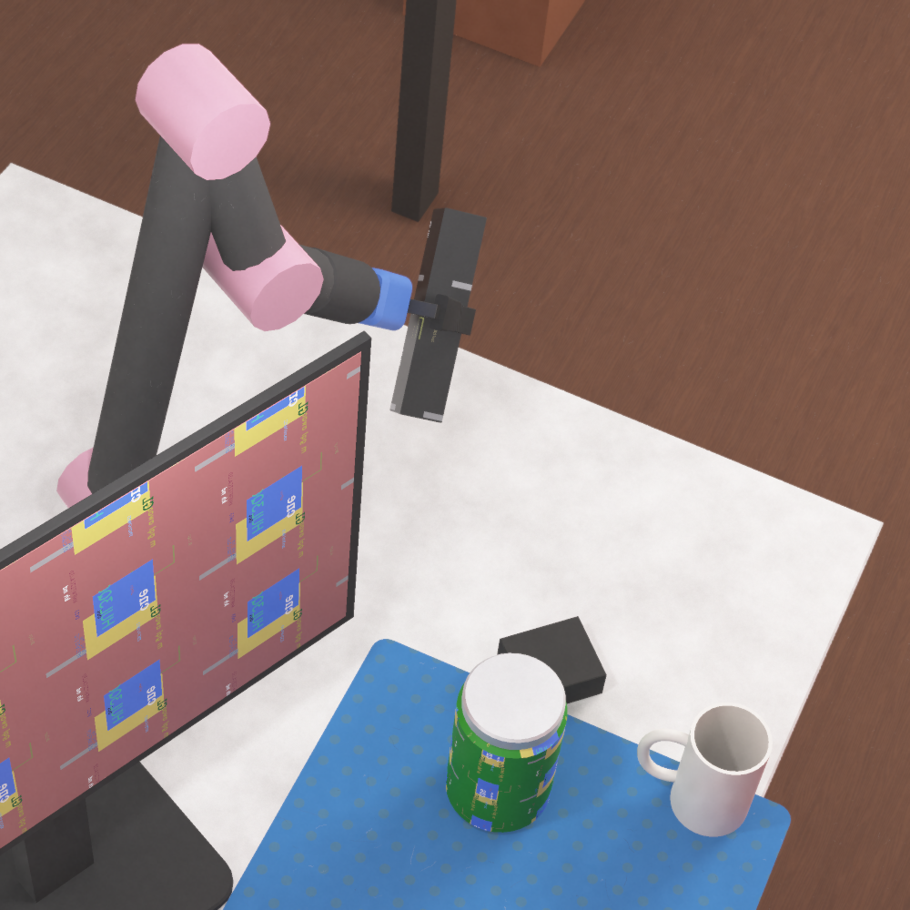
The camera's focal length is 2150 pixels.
(1) does the jar at <506, 742> sit further than 8 feet away from the lens
Solution: no
(2) Which one is deeper in the image, the mug at <707, 785> or the point at <398, 261>?
Solution: The point at <398, 261> sits farther back.
(3) Of the two, the point at <373, 288> and the point at <548, 335>, which is closest to the camera?
Solution: The point at <373, 288> is closer to the camera.
(4) Tell me the distance between the box at <424, 341> and the jar at <506, 742>.
Solution: 1.3 feet
